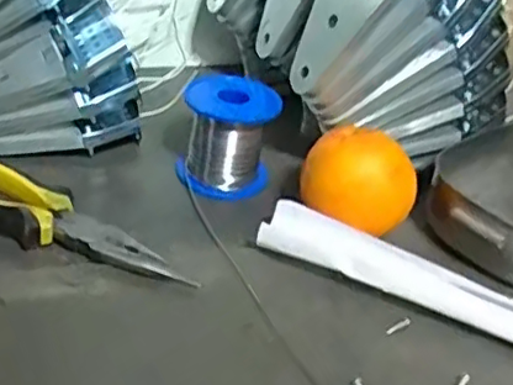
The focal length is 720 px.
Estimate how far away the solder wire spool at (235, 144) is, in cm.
50.6
